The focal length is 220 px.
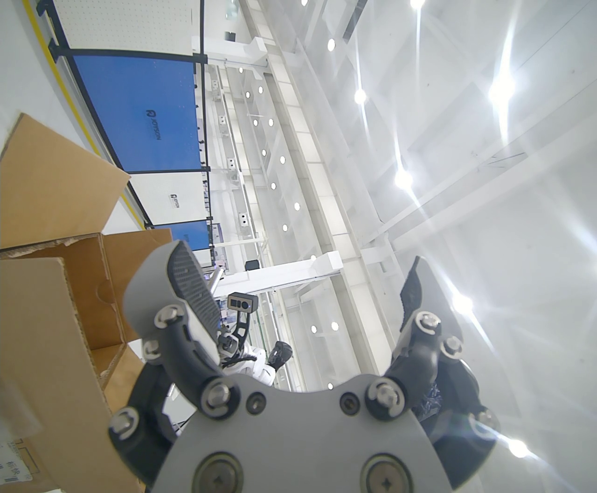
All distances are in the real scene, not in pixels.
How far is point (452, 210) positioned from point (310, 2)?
976.5 centimetres

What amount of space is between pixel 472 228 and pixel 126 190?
6.53 m

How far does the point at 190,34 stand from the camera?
5.510ft

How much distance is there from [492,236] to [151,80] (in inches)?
242.10

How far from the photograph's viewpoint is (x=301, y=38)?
9289 millimetres

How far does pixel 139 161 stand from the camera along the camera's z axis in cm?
254.1

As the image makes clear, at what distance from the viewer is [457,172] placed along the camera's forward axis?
4.97m

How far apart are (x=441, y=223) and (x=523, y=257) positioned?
5.964 ft

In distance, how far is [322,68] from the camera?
8562mm

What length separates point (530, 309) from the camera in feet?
13.56

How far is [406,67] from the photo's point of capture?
5605mm

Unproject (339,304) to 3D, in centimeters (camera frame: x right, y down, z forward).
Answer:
(137.3, 228.8, 882.0)

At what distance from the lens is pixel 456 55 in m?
4.50

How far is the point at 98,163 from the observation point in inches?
11.94

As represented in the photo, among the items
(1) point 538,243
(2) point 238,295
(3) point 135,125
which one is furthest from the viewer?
(1) point 538,243

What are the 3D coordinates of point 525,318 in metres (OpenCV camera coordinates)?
(4.461, 1.461, 4.209)

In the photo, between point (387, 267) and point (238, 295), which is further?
point (387, 267)

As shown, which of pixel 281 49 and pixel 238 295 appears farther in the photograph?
pixel 281 49

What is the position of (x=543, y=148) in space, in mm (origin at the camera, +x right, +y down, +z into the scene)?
(4143, -1696, 3489)

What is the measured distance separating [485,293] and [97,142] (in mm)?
7119

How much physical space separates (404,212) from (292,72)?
818.7cm

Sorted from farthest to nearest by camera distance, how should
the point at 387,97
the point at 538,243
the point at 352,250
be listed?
the point at 352,250 > the point at 387,97 > the point at 538,243

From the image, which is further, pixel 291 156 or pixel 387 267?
pixel 291 156
